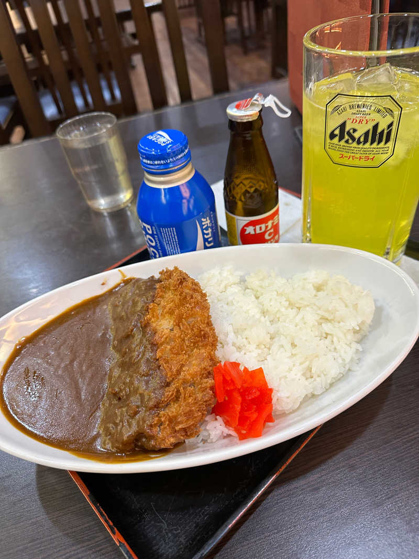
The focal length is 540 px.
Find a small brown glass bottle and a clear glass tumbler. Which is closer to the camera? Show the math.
Small brown glass bottle: at (250, 179), depth ~ 45.6 cm
Clear glass tumbler: at (97, 159), depth ~ 57.0 cm
Compare the depths: 45.6 < 57.0
Closer: small brown glass bottle
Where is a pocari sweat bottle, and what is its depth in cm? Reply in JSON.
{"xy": [174, 197], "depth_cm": 42.8}
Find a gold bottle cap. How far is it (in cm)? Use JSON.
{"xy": [244, 109], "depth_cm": 41.4}
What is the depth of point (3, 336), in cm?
42.3
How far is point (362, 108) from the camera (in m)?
0.373
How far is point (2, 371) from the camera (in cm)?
41.3
